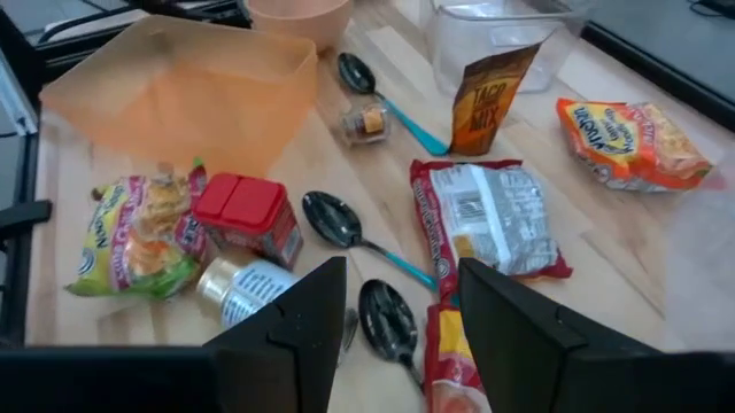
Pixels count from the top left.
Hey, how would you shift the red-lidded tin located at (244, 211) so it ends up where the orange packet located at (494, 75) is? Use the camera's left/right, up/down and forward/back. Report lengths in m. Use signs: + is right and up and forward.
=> [0.204, 0.121, 0.052]
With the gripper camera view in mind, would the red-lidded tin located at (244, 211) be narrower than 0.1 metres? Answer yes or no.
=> Yes.
